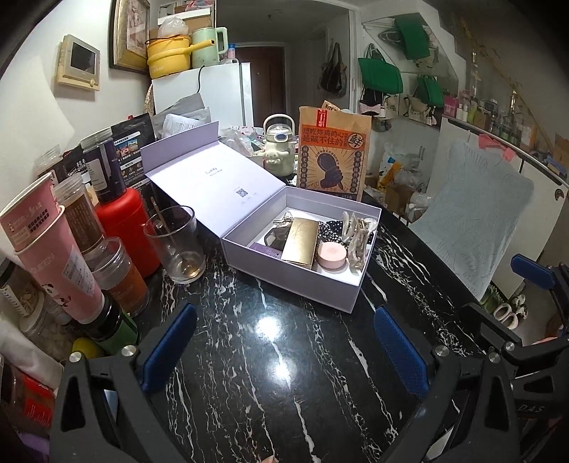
Prompt: Find the distance between the surface at column 408, row 316 and the camera. A rough figure will do.
Response: Maybe 28cm.

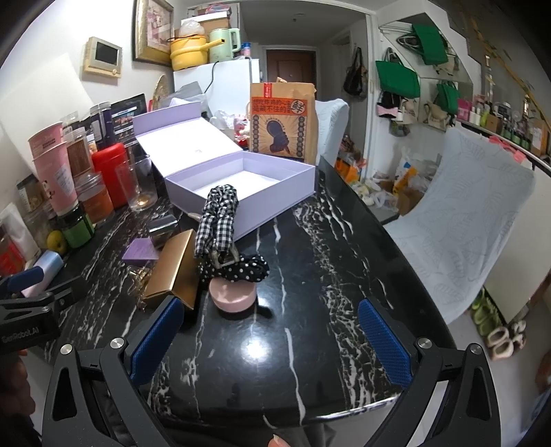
Prompt: Find the distance between the surface at column 217, row 192 and the camera. A rough figure will do.
Response: Maybe 22cm.

